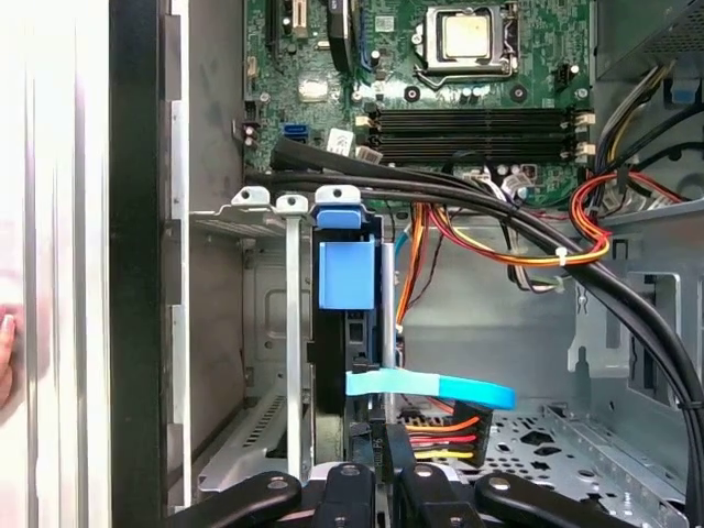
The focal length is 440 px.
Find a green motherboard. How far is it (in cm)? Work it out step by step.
Pixel: (294, 81)
Edge pixels: (246, 84), (589, 84)
Apparent span = 589 − 246 = 343 px
True span ≈ 24.2 cm
Depth = focal length × true span / apparent span = 440 × 24.2 / 343 = 31.0 cm
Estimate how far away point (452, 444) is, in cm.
17.6
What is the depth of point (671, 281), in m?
0.249
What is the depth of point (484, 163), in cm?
29.5
